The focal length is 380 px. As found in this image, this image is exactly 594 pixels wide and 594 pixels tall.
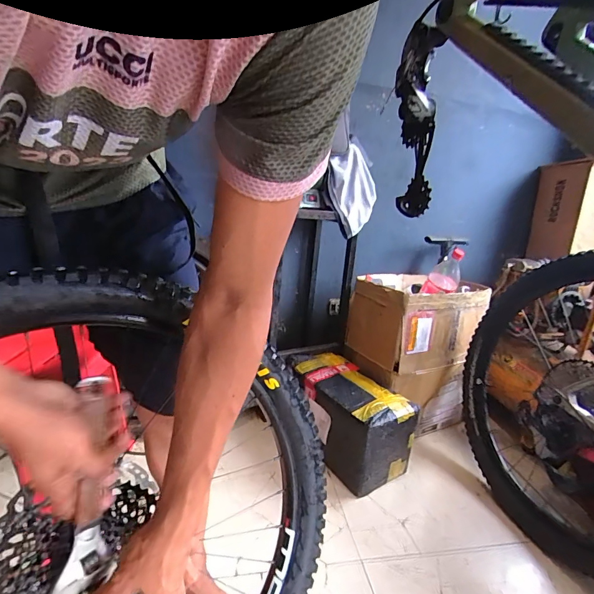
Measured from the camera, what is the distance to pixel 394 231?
5.046 ft

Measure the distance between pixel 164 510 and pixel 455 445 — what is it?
1116mm

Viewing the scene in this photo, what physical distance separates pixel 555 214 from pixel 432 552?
1268 millimetres

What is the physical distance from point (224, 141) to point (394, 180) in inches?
50.72

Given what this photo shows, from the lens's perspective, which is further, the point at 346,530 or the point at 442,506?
the point at 442,506

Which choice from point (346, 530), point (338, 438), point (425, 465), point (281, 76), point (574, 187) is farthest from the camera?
point (574, 187)

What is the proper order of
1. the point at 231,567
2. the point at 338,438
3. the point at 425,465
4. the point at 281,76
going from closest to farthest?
the point at 281,76, the point at 231,567, the point at 338,438, the point at 425,465

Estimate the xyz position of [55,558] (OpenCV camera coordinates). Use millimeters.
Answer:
(-262, 283, 411)

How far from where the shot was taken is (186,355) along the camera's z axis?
1.269 ft

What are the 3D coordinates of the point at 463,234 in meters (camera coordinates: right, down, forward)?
(0.668, -0.251, 1.519)

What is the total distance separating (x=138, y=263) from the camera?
0.525 m

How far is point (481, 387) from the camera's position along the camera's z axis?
1.142 m

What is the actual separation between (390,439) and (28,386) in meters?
0.862

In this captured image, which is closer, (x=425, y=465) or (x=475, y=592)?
(x=475, y=592)

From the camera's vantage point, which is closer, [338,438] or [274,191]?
[274,191]

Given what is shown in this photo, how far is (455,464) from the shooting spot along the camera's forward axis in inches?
45.86

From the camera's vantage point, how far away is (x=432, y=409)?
1.254 meters

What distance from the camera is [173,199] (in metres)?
0.531

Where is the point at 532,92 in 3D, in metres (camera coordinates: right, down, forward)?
(0.214, -0.186, 0.344)

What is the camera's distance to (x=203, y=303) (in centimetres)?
37.6

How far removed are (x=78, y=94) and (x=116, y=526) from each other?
45.8 centimetres

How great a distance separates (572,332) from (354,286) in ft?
2.135

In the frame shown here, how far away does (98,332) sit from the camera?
1.911 ft
